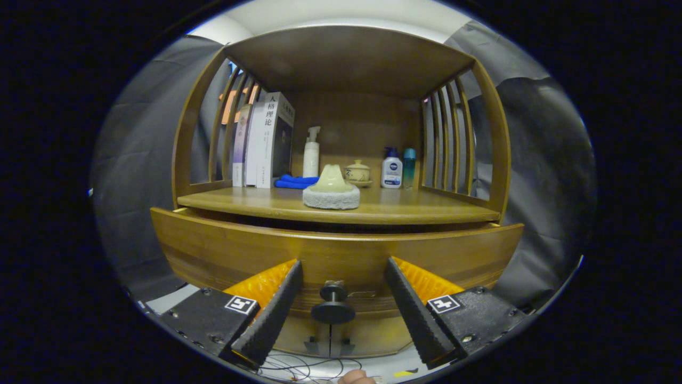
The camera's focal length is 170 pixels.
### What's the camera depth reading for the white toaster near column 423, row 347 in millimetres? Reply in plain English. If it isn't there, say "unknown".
unknown

